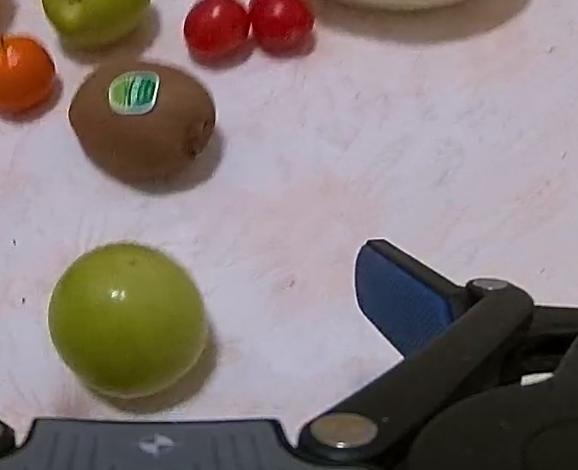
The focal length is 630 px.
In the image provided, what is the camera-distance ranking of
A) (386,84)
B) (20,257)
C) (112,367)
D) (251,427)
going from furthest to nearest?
(386,84)
(20,257)
(112,367)
(251,427)

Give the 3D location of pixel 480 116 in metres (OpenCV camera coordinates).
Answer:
(0.094, -0.053, 0.296)

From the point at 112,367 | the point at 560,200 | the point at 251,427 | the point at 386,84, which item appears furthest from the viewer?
the point at 386,84

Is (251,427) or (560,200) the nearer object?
(251,427)

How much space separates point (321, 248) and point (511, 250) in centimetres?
8.3

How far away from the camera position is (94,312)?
19.5 cm

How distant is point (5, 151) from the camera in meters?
0.274

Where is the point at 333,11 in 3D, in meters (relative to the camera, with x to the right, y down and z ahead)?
(0.026, -0.116, 0.322)

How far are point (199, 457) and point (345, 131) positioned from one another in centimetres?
24.1

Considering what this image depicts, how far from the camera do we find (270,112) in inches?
11.48

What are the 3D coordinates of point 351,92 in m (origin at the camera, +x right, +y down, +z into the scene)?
(0.031, -0.066, 0.299)

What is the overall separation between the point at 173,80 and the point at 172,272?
0.087m

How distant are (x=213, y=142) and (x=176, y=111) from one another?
3.8 centimetres

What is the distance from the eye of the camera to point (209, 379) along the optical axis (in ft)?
0.767

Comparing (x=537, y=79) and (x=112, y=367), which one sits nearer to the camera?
(x=112, y=367)

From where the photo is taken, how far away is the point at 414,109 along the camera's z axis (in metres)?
0.296

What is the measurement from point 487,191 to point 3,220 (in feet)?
0.698

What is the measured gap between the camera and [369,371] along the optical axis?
0.238 metres

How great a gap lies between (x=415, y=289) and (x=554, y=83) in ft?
0.780

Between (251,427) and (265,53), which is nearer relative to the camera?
(251,427)

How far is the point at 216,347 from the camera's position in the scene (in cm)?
24.0

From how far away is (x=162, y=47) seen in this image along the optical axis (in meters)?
0.307

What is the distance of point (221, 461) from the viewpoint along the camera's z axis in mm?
60
